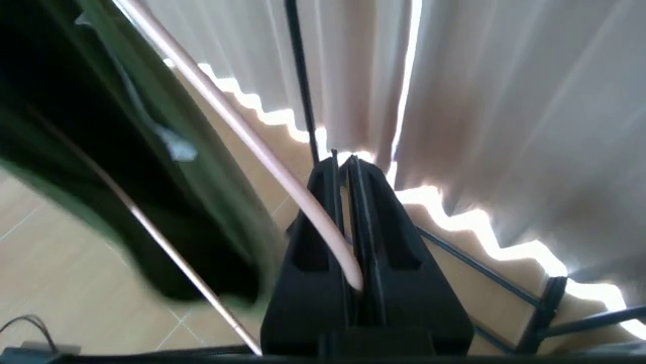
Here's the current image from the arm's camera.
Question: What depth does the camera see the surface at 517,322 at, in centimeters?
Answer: 90.1 centimeters

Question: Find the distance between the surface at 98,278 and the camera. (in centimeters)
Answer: 112.4 centimeters

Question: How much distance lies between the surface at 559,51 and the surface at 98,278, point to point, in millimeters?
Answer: 1408 millimeters

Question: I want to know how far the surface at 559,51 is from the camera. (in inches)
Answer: 20.4 inches

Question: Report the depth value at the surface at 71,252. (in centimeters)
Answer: 118.1 centimeters

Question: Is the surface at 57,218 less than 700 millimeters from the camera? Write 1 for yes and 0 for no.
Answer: 0

